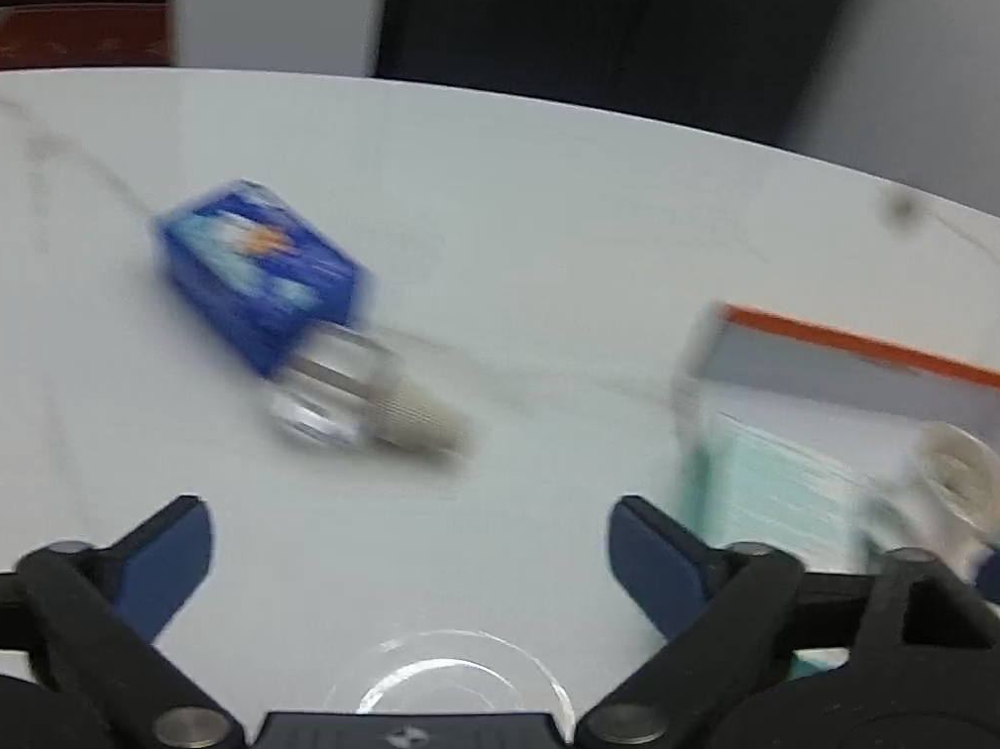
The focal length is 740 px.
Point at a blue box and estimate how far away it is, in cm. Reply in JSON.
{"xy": [247, 264], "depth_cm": 30.7}
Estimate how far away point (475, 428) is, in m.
0.309
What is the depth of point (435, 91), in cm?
48.5
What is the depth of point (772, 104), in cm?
130.0
